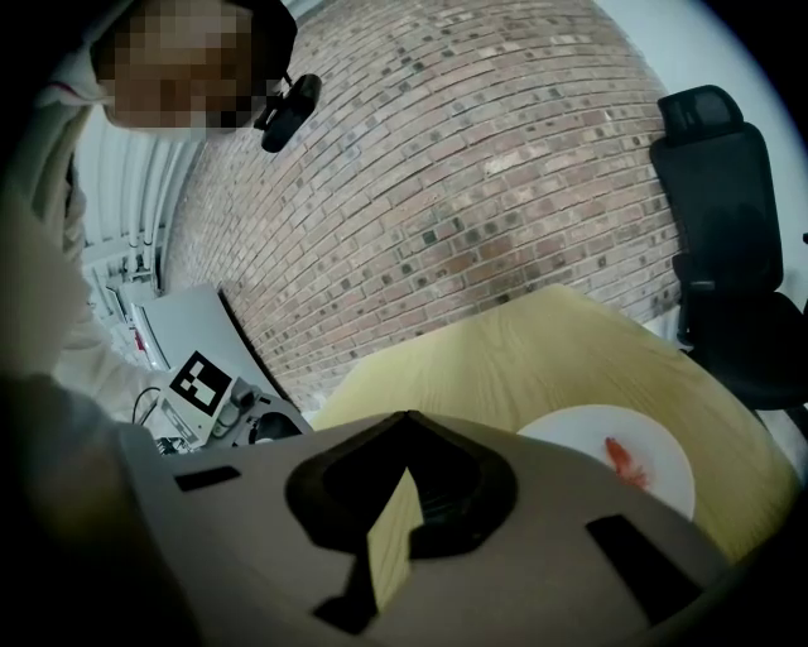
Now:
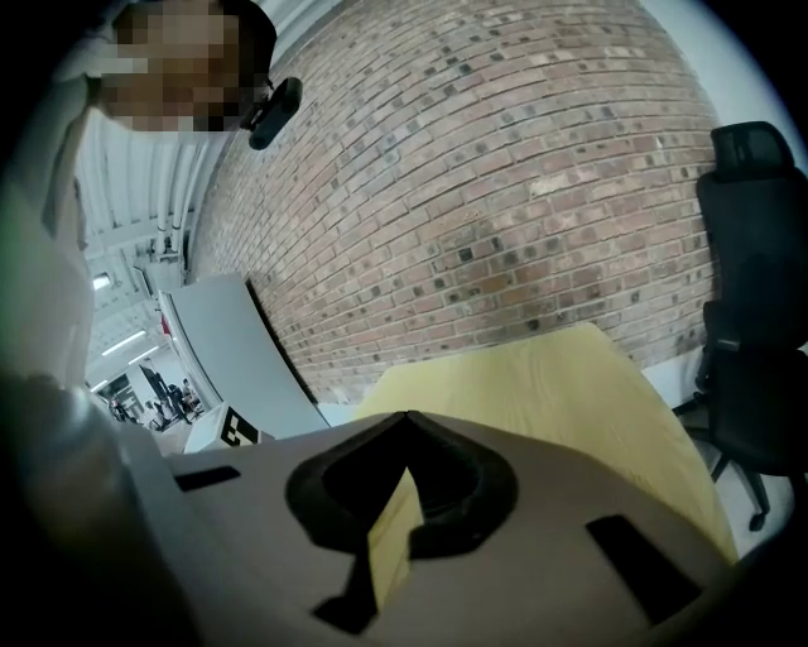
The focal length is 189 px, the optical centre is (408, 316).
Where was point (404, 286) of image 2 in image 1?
[373, 275]
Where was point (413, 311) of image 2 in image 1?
[384, 300]
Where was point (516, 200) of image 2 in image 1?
[472, 180]
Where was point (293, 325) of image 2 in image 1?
[267, 331]
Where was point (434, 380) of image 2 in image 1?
[406, 358]
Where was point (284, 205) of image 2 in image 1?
[252, 209]
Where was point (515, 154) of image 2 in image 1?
[468, 138]
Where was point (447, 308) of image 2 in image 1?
[417, 293]
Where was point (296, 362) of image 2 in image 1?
[273, 371]
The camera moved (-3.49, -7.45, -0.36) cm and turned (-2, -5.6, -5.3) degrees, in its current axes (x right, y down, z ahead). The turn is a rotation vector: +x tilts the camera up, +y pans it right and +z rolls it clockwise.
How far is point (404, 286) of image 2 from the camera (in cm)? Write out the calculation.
In image 1: (373, 275)
Lens distortion: small
Without the rotation = (373, 275) rotated by (2, 5.6, 5.3) degrees = (396, 266)
Parallax in y = 266 - 286 = -20 px
Pixels from centre = 266 - 316 = -50 px
Depth = (focal length * move down - pixels from centre * move ahead) / parallax = (189 * (-7.45) - (-50) * (-0.36)) / (-20) = (-1408.05 - 18) / (-20) = -1426.05 / (-20) = 71.3 cm
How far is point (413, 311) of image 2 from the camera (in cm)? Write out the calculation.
In image 1: (384, 300)
Lens distortion: small
Without the rotation = (384, 300) rotated by (2, 5.6, 5.3) degrees = (404, 292)
Parallax in y = 292 - 311 = -19 px
Pixels from centre = 292 - 316 = -24 px
Depth = (focal length * move down - pixels from centre * move ahead) / parallax = (189 * (-7.45) - (-24) * (-0.36)) / (-19) = (-1408.05 - 8.64) / (-19) = -1416.69 / (-19) = 74.6 cm
